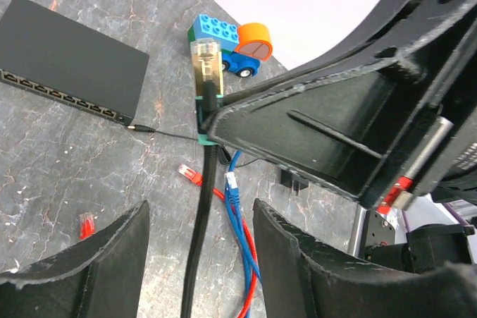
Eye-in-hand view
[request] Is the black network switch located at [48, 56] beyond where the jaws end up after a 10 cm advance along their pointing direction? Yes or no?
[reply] Yes.
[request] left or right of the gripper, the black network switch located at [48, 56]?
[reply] left
